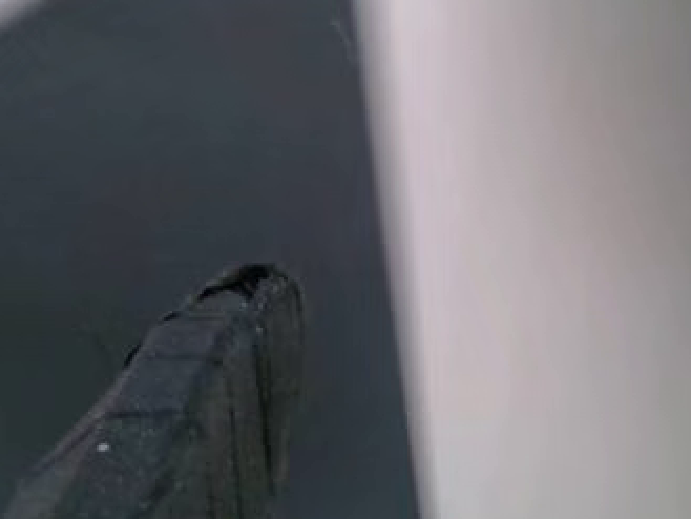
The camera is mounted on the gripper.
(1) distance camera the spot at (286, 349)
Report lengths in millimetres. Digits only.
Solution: 98
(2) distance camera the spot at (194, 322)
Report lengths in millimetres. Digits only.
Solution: 90
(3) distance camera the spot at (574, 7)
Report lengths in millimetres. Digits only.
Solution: 38
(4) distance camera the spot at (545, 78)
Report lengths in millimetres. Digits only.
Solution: 42
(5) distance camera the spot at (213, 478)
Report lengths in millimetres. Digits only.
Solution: 74
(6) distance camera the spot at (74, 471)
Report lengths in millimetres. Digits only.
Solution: 69
